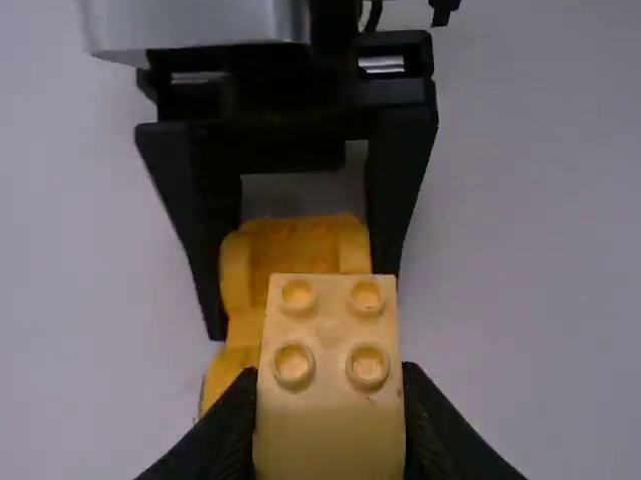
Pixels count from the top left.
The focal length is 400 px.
the yellow block at pixel <330, 402> to pixel <271, 216> straight line	12.0 centimetres
pixel <276, 266> → pixel <402, 308> length	5.5 centimetres
measured distance pixel <457, 289> to pixel <179, 379>	11.8 centimetres
